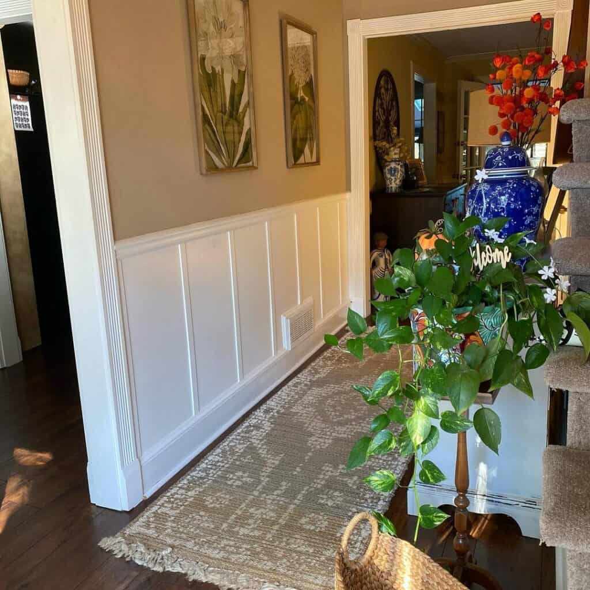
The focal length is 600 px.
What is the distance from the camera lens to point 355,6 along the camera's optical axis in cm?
414

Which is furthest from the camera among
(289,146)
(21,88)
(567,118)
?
(21,88)

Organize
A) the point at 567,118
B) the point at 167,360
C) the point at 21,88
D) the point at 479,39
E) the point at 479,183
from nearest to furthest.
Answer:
the point at 567,118 → the point at 479,183 → the point at 167,360 → the point at 21,88 → the point at 479,39

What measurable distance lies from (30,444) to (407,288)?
2.17 metres

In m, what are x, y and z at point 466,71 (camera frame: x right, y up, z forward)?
(2.26, 2.94, 7.96)

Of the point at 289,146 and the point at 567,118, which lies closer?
the point at 567,118

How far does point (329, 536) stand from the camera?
6.67 feet

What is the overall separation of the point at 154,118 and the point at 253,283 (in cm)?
107

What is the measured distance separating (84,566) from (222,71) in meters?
2.07

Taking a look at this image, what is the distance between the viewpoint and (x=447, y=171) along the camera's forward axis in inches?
305

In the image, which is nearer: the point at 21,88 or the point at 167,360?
the point at 167,360

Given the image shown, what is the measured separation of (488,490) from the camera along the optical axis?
2037 millimetres

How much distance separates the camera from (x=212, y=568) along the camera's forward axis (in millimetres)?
1895

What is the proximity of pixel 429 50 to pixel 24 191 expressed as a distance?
15.3 feet

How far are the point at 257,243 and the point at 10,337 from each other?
1.86 metres

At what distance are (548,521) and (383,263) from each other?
3849 millimetres

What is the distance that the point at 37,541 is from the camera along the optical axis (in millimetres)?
2062

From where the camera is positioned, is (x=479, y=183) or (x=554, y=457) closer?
(x=554, y=457)

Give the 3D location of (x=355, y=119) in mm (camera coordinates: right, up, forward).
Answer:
(436, 1259, 4336)

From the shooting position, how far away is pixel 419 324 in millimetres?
1436

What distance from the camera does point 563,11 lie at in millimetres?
3531

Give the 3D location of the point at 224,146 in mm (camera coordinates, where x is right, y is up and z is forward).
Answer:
(-323, 687, 2787)

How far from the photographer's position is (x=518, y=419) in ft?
6.46
